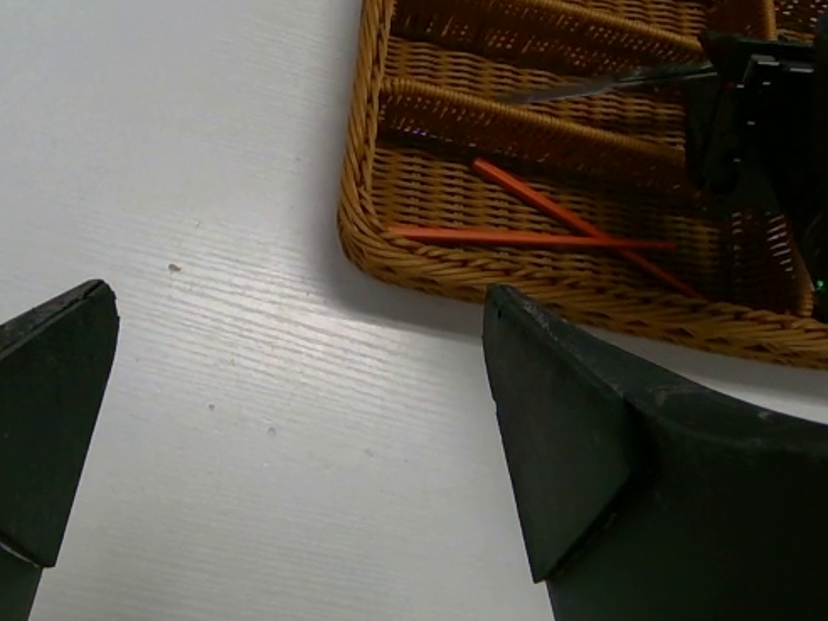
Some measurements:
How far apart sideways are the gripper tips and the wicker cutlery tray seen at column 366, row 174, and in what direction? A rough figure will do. Right: 0.03 metres
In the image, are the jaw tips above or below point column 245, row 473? Above
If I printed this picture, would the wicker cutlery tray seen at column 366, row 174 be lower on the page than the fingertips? No
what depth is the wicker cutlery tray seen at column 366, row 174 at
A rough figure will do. 0.34 metres
